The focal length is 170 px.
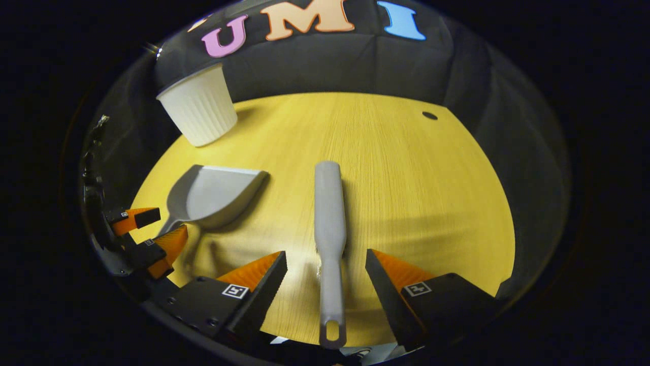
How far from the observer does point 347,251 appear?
0.175 metres

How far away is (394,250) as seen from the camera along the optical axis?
172 millimetres
